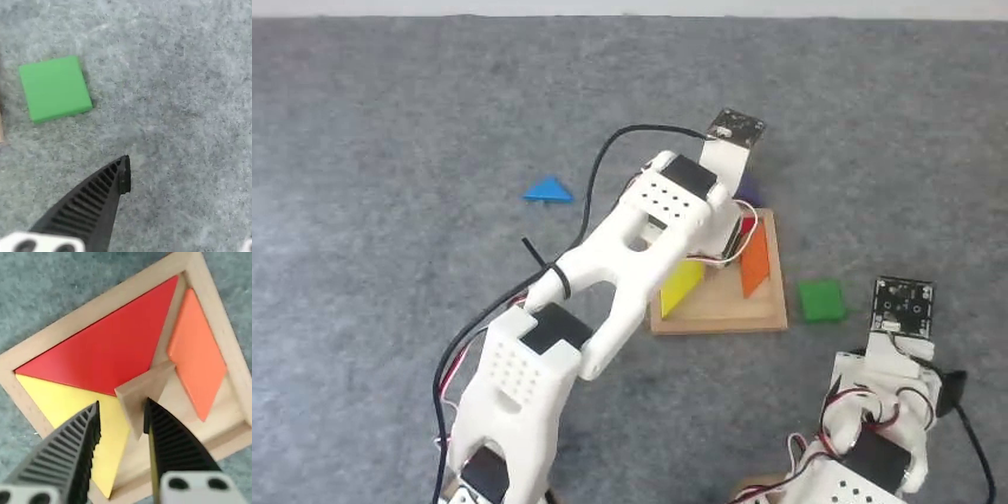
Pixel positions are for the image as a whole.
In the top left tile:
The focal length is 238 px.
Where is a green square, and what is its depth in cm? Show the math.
Position in the image: (55, 88)
Edge pixels: (25, 95), (84, 81)
Size in the image = √((84 - 25)² + (95 - 81)²) = 61 px
Real size ≈ 3.5 cm
Depth = focal length · real size / size in the image = 238 · 3.5 / 61 = 13.7 cm
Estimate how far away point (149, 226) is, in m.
0.15
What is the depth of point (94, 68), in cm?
16.2
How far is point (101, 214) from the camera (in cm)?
9.1
